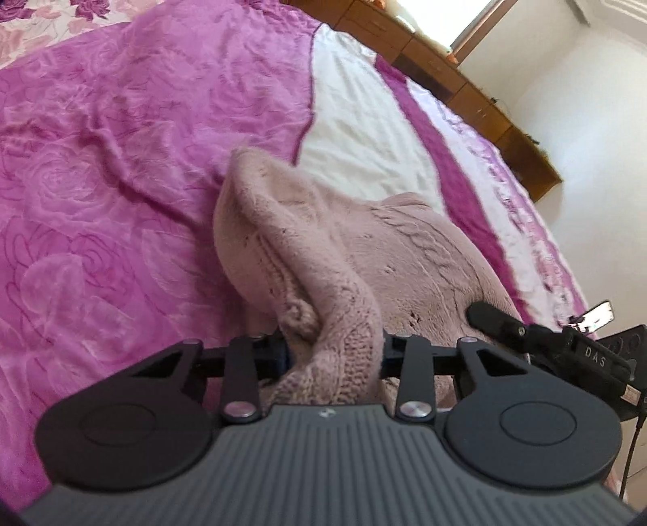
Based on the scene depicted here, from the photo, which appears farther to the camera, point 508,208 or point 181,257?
point 508,208

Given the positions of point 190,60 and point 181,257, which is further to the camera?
point 190,60

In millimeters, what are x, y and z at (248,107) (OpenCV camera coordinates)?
(-105, -183, 350)

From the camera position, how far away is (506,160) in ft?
7.268

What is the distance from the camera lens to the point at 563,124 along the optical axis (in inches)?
75.60

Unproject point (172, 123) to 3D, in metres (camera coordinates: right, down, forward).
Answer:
(-0.141, -0.113, 0.228)

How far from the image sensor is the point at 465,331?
0.571 feet

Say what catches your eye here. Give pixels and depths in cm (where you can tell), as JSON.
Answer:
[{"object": "bed cover", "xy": [101, 202], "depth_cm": 17.1}, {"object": "pink knit sweater", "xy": [324, 251]}]

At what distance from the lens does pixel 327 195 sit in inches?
7.22

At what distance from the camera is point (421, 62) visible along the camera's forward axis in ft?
6.478

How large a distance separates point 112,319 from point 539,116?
3.251 m

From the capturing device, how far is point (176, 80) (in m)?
0.272

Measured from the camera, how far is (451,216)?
0.506 meters

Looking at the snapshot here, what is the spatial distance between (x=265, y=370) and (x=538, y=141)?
3019 mm

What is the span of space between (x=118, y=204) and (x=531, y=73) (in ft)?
11.836

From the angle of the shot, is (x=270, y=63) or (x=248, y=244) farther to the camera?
(x=270, y=63)

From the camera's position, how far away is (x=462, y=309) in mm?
180

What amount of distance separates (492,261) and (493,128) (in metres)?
2.231
